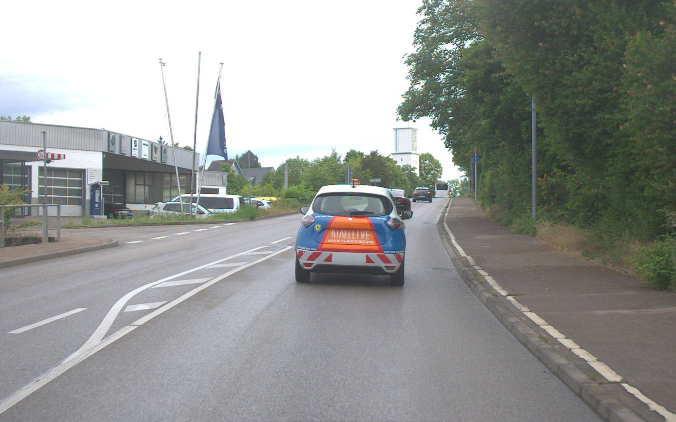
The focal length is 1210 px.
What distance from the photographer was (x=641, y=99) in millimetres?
20647

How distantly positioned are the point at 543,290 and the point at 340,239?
3071 mm

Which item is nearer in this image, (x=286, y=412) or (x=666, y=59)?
(x=286, y=412)

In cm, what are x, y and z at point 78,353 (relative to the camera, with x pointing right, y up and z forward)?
(-228, -130, 1069)

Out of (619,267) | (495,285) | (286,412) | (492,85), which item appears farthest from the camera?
(492,85)

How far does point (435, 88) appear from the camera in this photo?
47838 millimetres

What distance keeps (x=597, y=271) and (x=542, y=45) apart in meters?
4.87

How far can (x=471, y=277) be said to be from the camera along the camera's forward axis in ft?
68.0

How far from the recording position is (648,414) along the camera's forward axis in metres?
7.80

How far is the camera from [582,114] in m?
23.2

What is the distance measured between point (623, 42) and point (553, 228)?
38.6 feet

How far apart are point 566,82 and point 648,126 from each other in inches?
181

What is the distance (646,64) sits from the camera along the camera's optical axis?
1902cm

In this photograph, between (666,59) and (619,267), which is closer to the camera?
(666,59)

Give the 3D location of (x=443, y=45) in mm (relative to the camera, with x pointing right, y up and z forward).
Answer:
(4240, 6326, 47703)

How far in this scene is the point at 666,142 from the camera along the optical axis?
59.7 feet

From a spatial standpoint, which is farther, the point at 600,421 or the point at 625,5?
the point at 625,5

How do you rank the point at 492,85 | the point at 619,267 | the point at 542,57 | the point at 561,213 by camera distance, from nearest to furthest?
the point at 619,267
the point at 542,57
the point at 561,213
the point at 492,85

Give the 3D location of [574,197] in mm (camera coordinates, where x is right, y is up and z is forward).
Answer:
(6557, 244, 33179)

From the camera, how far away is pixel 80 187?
245 feet

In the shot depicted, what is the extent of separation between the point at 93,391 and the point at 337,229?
30.1ft

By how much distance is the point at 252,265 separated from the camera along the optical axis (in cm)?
2231

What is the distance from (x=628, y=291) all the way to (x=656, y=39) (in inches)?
180
